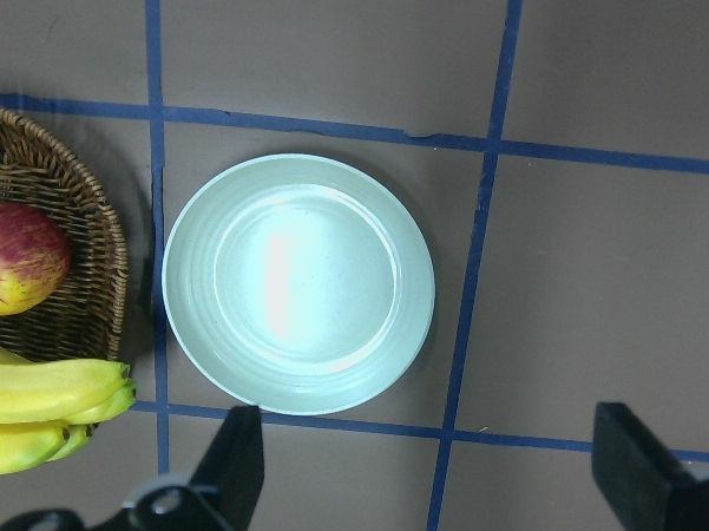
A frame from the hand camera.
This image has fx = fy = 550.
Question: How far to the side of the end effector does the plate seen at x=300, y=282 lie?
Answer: 8.3 cm to the left.

